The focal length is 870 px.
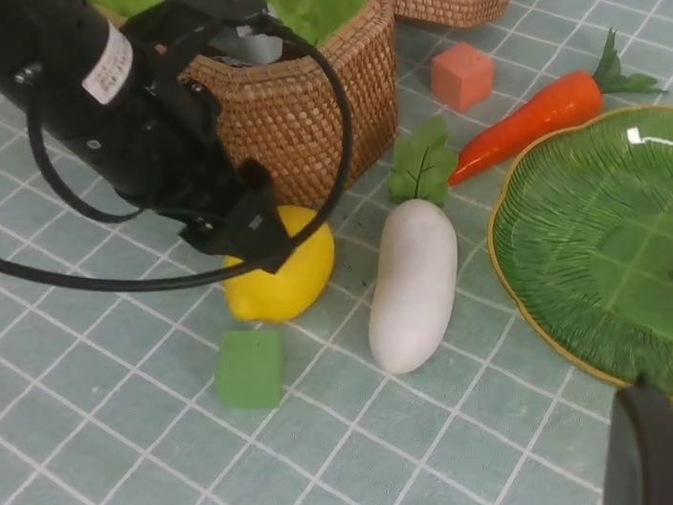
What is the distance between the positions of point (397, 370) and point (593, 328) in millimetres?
133

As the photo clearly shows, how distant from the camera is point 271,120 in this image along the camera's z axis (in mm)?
559

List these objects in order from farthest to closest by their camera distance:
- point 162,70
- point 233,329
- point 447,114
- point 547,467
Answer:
point 447,114 > point 233,329 > point 547,467 > point 162,70

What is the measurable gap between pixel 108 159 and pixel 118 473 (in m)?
0.21

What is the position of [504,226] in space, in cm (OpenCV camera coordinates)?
(11.4, -1.8, 58.7)

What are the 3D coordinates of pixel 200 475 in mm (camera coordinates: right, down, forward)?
(-79, 131, 515)

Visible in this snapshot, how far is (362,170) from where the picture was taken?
2.153 ft

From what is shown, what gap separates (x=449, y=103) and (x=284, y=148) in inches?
7.54

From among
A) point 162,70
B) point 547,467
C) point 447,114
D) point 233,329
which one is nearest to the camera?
point 162,70

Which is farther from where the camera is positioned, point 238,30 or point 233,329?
point 233,329

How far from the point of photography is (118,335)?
58.5 centimetres

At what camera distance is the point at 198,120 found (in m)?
0.43

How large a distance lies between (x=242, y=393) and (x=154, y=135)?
0.18 metres

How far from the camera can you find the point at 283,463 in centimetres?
51.6

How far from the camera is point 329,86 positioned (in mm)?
560

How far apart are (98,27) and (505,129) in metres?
0.35

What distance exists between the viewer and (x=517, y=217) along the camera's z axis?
0.60 metres

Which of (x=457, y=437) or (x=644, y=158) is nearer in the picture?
(x=457, y=437)

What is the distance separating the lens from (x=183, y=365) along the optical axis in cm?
56.6

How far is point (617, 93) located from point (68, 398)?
18.80 inches

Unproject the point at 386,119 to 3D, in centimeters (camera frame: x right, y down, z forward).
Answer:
(3.8, -10.1, 65.5)

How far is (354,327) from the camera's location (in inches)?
22.66

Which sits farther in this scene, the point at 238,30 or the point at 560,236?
the point at 560,236
